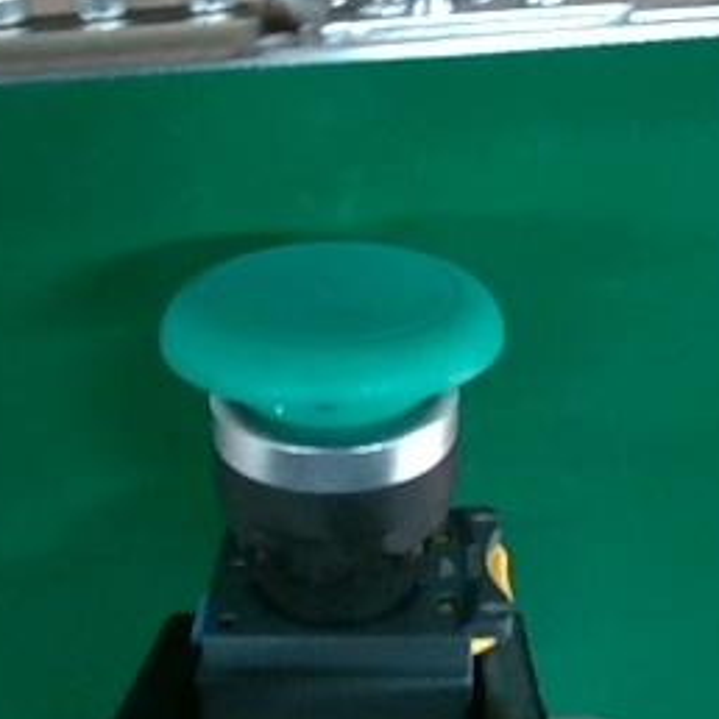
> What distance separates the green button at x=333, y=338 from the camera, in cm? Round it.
It's 13 cm away.
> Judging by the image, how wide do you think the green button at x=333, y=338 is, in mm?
Maybe 42 mm.
